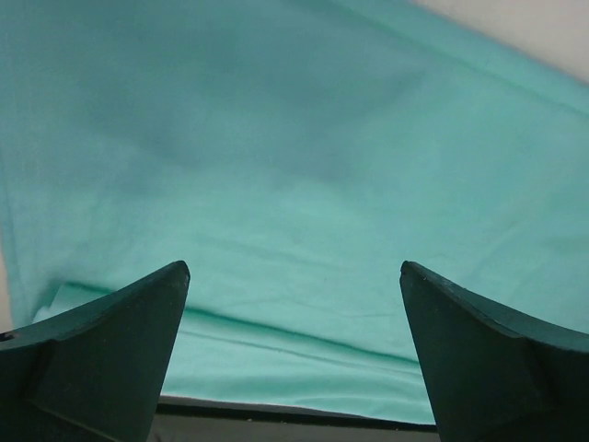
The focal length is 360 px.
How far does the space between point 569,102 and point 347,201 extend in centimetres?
11.1

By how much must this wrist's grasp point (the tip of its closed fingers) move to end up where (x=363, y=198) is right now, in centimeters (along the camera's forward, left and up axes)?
(4.3, -3.7, 3.2)

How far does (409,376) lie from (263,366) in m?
0.138

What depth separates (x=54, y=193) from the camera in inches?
6.88

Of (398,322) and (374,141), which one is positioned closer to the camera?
(374,141)

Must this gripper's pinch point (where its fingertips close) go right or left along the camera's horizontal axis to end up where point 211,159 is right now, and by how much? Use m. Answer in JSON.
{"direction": "left", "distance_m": 0.039}

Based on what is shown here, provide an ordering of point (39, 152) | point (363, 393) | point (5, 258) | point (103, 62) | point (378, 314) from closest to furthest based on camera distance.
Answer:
point (103, 62) < point (39, 152) < point (5, 258) < point (378, 314) < point (363, 393)

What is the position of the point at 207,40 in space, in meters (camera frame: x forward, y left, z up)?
(0.136, 0.034, 0.070)

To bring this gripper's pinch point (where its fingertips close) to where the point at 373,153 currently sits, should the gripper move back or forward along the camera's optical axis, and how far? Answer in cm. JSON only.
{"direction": "forward", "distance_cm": 2.5}

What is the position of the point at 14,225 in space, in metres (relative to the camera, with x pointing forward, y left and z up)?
(0.184, 0.146, 0.001)

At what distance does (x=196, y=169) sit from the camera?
6.79 inches

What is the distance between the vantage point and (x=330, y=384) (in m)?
0.335

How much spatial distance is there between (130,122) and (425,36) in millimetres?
127

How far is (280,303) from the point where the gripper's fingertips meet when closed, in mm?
104

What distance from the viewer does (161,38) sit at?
0.439 ft

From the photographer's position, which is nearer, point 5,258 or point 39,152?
point 39,152

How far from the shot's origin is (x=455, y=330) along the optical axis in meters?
0.098

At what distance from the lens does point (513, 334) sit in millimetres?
74

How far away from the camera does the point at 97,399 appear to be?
0.083 meters

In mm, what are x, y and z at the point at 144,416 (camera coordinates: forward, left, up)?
(107, 46, -57)

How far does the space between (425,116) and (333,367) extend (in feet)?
0.754

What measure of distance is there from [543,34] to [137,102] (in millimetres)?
168

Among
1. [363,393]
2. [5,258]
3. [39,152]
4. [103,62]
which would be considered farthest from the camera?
[363,393]

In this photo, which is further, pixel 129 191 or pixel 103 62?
pixel 129 191

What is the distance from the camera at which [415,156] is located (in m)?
0.177

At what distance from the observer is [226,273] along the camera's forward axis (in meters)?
0.223

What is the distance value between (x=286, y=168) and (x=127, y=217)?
0.088 metres
